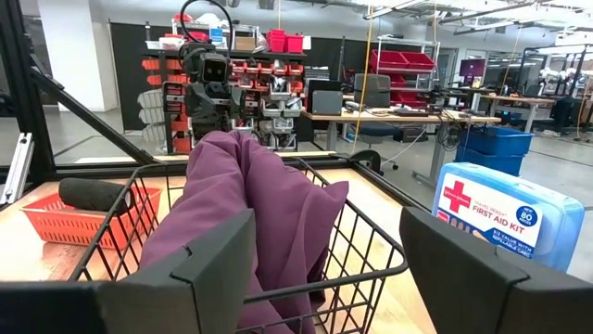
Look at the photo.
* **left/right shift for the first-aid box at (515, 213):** Right 8.7 inches.
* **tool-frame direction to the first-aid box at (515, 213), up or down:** Down.
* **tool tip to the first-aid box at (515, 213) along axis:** 7.3 inches.
